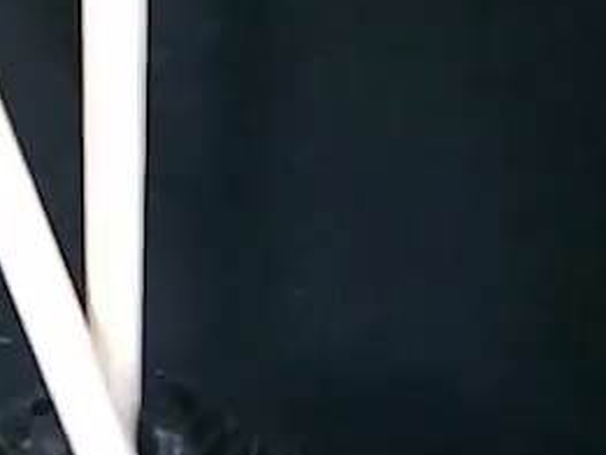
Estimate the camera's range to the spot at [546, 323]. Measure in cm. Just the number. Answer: 16
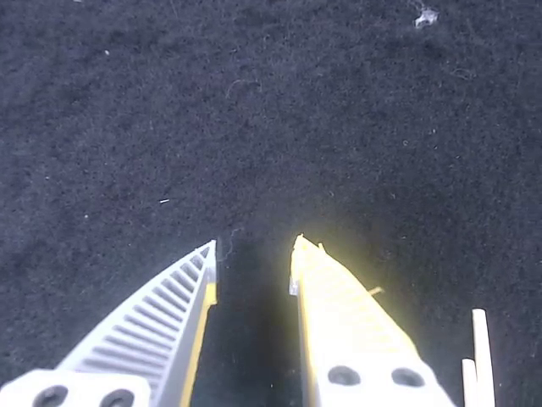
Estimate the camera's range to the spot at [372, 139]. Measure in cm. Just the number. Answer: 15
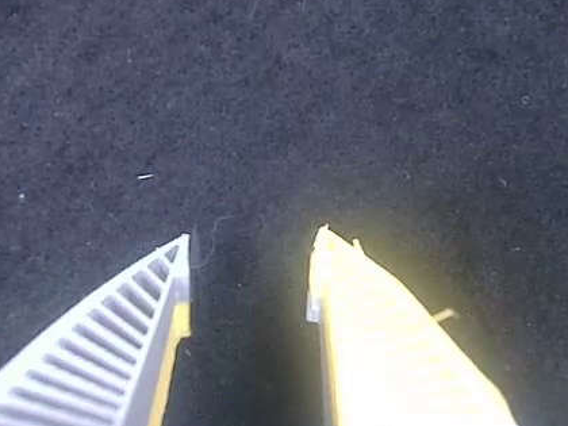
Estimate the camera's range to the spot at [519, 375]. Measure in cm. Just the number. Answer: 16
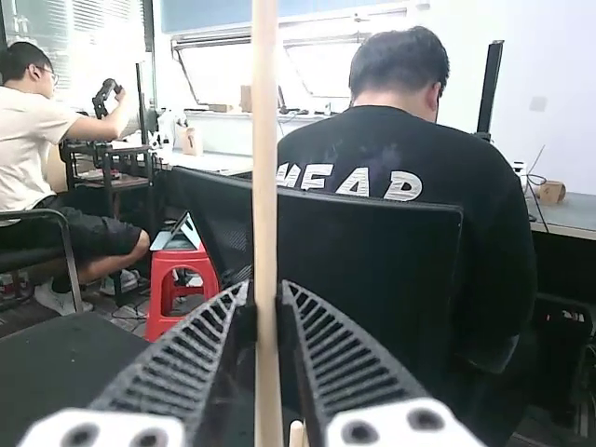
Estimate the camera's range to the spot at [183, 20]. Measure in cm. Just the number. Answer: 221
